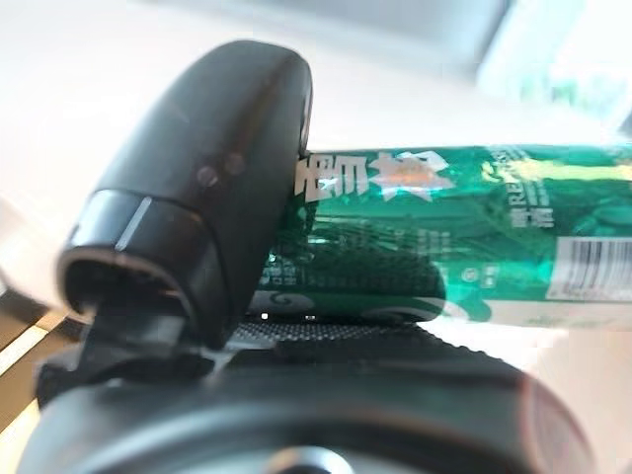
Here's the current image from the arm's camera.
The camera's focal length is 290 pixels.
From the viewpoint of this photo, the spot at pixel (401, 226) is 7.6 cm away.
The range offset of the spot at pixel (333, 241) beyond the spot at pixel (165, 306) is 2.5 cm.
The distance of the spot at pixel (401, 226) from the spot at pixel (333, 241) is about 1.8 cm.
